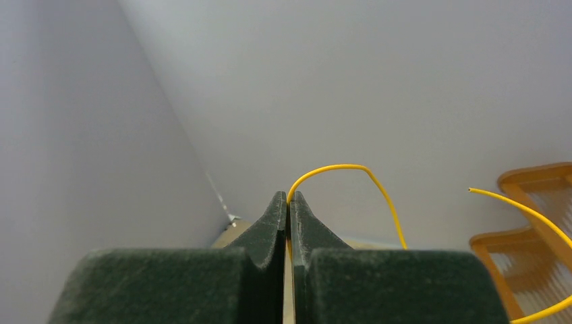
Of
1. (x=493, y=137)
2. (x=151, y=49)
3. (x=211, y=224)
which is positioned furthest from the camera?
(x=211, y=224)

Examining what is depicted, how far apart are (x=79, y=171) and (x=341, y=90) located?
65.6 centimetres

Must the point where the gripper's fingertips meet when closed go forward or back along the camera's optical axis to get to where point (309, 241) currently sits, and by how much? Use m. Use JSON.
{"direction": "back", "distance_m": 0.067}

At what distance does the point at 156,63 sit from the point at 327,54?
53.0 cm

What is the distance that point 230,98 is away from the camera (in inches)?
30.23

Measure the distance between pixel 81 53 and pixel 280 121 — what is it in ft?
1.689

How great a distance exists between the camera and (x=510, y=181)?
1.498 feet

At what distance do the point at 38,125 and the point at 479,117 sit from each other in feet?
2.952

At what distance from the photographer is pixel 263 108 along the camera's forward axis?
729 mm

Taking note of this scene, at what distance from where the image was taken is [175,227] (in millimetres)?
940

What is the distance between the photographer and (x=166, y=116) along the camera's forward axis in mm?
906

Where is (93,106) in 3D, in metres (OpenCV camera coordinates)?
(-0.500, -0.153, 0.733)

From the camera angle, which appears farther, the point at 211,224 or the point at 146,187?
the point at 211,224

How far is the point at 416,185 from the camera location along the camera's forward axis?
0.643 meters

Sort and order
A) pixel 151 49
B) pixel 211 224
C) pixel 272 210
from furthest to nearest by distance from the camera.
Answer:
1. pixel 211 224
2. pixel 151 49
3. pixel 272 210

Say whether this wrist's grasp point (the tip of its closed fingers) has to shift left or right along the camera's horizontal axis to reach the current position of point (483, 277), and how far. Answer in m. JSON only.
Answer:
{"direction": "right", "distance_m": 0.023}

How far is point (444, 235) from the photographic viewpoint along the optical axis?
68.8 centimetres

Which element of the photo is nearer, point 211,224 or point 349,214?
point 349,214

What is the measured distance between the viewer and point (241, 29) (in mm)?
630

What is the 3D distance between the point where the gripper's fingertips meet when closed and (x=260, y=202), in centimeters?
84.1

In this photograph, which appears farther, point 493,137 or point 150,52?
point 150,52

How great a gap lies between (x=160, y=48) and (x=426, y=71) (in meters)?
0.671

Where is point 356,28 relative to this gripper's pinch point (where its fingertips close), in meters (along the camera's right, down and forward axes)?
(0.116, -0.260, 0.364)

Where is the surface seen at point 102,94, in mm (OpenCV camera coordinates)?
(-489, -186, 749)

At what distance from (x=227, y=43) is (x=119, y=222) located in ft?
1.825

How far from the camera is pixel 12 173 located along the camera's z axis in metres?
0.610

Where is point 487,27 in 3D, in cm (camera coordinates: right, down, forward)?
(28.8, -20.5, 42.6)
